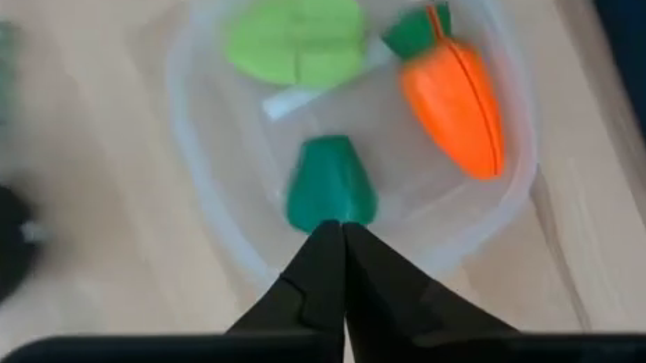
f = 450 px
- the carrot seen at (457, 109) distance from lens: 22 cm
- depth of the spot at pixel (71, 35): 29 cm
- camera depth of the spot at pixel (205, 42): 27 cm
